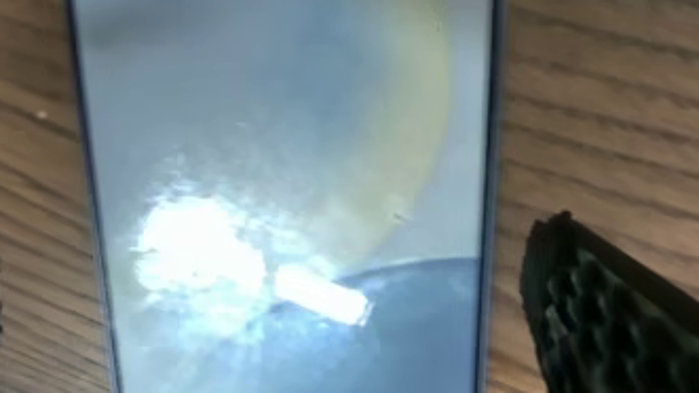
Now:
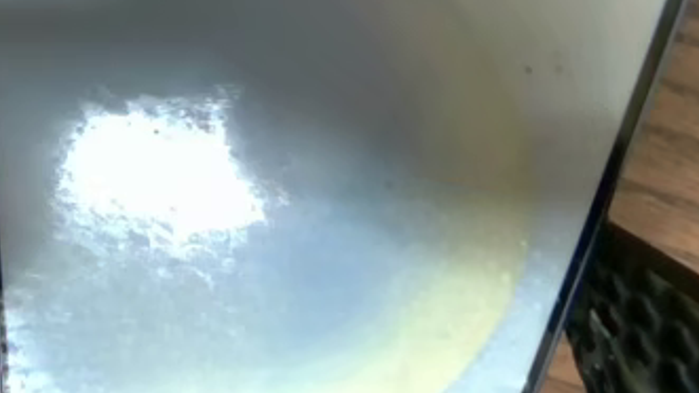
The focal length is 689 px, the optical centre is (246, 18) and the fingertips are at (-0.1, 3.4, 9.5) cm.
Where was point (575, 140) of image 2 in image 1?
out of view
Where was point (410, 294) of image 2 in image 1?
[385, 111]
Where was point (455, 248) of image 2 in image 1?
[409, 54]
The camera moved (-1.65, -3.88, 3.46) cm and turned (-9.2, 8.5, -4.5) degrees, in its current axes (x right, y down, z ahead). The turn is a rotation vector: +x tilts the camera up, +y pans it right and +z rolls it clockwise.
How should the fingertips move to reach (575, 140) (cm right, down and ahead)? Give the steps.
Same point in image 1: out of view, so can't triangulate
Depth by eye ≈ 7.7 cm
Right of the camera = (x - centre x) · depth / focal length = (575 - 246) · 7.7 / 689 = 3.7 cm
Down from the camera = (y - centre y) · depth / focal length = (140 - 18) · 7.7 / 689 = 1.4 cm
Offset = (right, down, depth) - fingertips = (3.7, 1.4, 7.7) - (-0.1, 3.4, 9.5) = (3.8, -2.0, -1.8) cm
Between the fingers? no
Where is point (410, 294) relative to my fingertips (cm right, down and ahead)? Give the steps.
Same point in image 1: (385, 111)
Lens distortion: small
With the camera's turn undone = (385, 111) rotated by (9.2, -8.5, 4.5) degrees = (277, 5)
Disparity in y = 5 - 294 = -289 px
Pixels from centre = 5 - 18 = -13 px
Depth = (focal length · move down - pixels from centre · move ahead) / disparity = (689 · (-3.88) - (-13) · 3.46) / (-289) = (-2673.32 - (-44.98)) / (-289) = -2628.34 / (-289) = 9.1 cm
Right of the camera = (x - centre x) · depth / focal length = (410 - 246) · 9.1 / 689 = 2.2 cm
Down from the camera = (y - centre y) · depth / focal length = (294 - 18) · 9.1 / 689 = 3.6 cm
Offset = (right, down, depth) - fingertips = (2.2, 3.6, 9.1) - (-0.1, 3.4, 9.5) = (2.3, 0.2, -0.4) cm
Between the fingers? maybe
